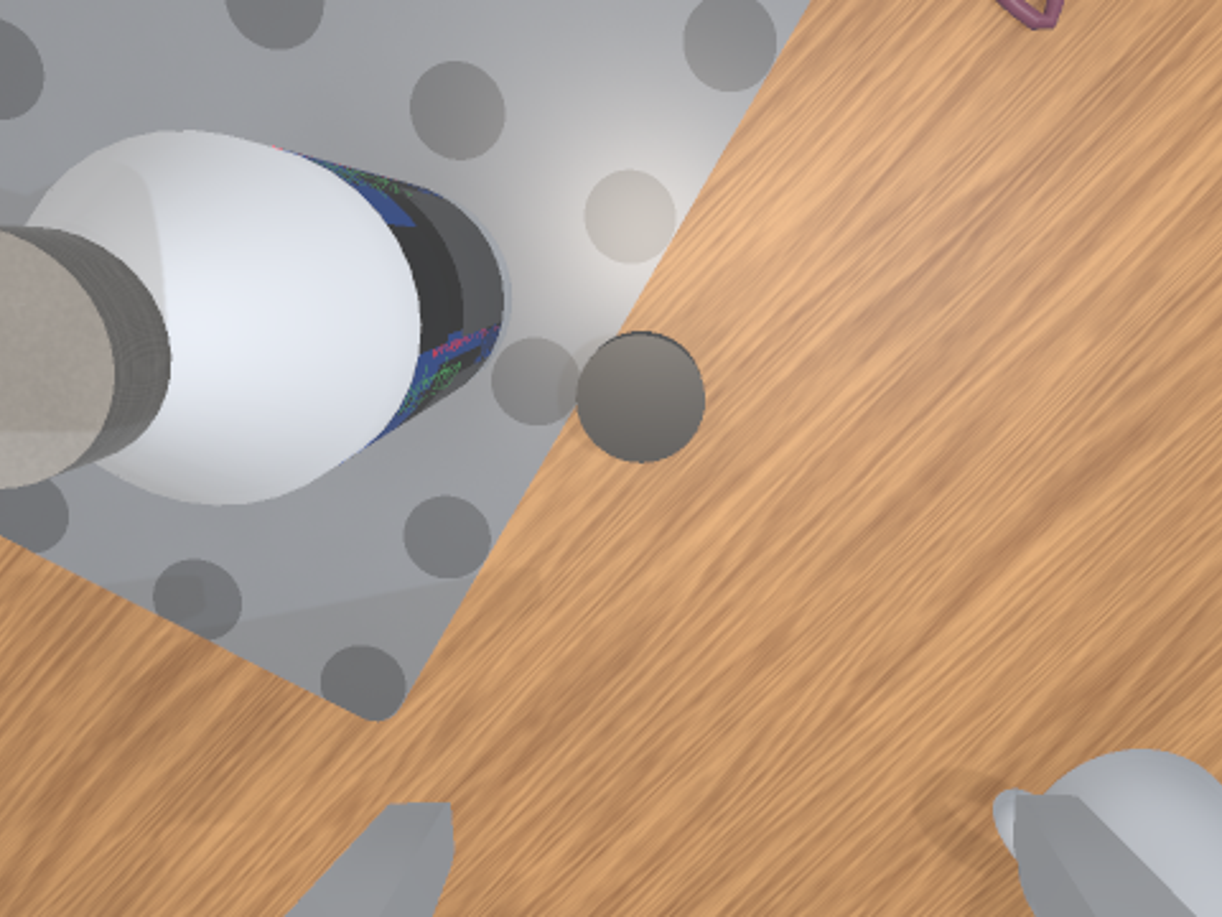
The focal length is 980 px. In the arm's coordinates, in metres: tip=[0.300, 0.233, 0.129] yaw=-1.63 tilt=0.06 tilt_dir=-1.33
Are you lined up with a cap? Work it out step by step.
Cap: at (640, 396)
Going straight down, the gripper lands at: (695, 474)
Error right in the image ≈ -0.016 m
Error up in the image ≈ 0.028 m
Image right, in the arm's axes = (cos(yaw), sin(yaw)) = (cos(-1.63), sin(-1.63)) = (-0.059, -0.998)
Image up, in the arm's axes = (-sin(yaw), cos(yaw)) = (0.998, -0.059)
Move = error right × image right + error up × image up = -0.016 × (-0.059, -0.998) + 0.028 × (0.998, -0.059) = (0.029, 0.014) m
New position = tip + move = (0.300, 0.233) + (0.029, 0.014) = (0.329, 0.247) m
Distance to move = √(0.029² + 0.014²) = 0.032 m
Lined up (within 0.02 m)? 0.032 ≥ 0.02, so no
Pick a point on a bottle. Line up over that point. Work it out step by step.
Bottle: at (217, 317)
Going straight down, the gripper lands at: (695, 474)
Error right in the image ≈ -0.069 m
Error up in the image ≈ 0.060 m
Image right, in the arm's axes = (cos(yaw), sin(yaw)) = (cos(-1.63), sin(-1.63)) = (-0.059, -0.998)
Image up, in the arm's axes = (-sin(yaw), cos(yaw)) = (0.998, -0.059)
Move = error right × image right + error up × image up = -0.069 × (-0.059, -0.998) + 0.060 × (0.998, -0.059) = (0.064, 0.065) m
New position = tip + move = (0.300, 0.233) + (0.064, 0.065) = (0.364, 0.298) m
Distance to move = √(0.064² + 0.065²) = 0.091 m
Lined up before moving (within 0.02 m)? 0.091 ≥ 0.02, so no
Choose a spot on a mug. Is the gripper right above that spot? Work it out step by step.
Mug: at (1187, 836)
Going straight down, the gripper lands at: (695, 474)
Error right in the image ≈ 0.139 m
Error up in the image ≈ -0.100 m
Image right, in the arm's axes = (cos(yaw), sin(yaw)) = (cos(-1.63), sin(-1.63)) = (-0.059, -0.998)
Image up, in the arm's axes = (-sin(yaw), cos(yaw)) = (0.998, -0.059)
Move = error right × image right + error up × image up = 0.139 × (-0.059, -0.998) + (-0.100) × (0.998, -0.059) = (-0.108, -0.133) m
New position = tip + move = (0.300, 0.233) + (-0.108, -0.133) = (0.192, 0.100) m
Distance to move = √((-0.108)² + (-0.133)²) = 0.171 m
Lined up (within 0.02 m)? 0.171 ≥ 0.02, so no
